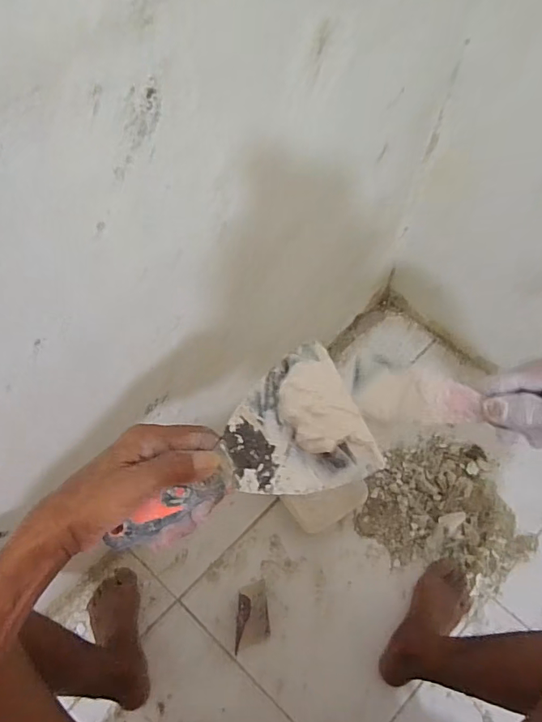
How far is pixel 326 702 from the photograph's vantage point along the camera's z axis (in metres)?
0.752

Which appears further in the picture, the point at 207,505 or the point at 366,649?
the point at 366,649

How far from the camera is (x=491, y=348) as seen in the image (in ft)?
3.538

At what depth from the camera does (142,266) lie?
0.523 m

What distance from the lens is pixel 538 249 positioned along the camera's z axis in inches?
35.51

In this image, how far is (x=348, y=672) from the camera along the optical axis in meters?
0.777

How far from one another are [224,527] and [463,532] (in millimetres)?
452

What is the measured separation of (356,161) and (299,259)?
0.480 ft

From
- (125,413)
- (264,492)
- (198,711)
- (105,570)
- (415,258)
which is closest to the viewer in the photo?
(264,492)

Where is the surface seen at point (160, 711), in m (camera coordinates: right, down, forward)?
(-0.191, 0.601, 0.735)

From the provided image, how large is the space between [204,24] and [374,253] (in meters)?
0.650

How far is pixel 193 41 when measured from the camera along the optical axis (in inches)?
16.88

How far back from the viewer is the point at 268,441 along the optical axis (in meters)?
0.331

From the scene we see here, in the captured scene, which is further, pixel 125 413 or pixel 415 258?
pixel 415 258

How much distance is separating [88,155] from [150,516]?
0.277 meters

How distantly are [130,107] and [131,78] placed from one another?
0.75 inches

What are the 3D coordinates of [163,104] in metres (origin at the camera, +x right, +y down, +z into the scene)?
(-0.087, -0.192, 0.440)

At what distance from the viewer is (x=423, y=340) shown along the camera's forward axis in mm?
1158

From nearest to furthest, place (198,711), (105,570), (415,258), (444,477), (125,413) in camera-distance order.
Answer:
(125,413)
(198,711)
(105,570)
(444,477)
(415,258)

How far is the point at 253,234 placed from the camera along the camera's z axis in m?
0.651

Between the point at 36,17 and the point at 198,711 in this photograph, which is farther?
the point at 198,711

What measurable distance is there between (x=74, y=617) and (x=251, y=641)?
0.330 m

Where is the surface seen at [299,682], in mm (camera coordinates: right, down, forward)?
(49, 562, 766)
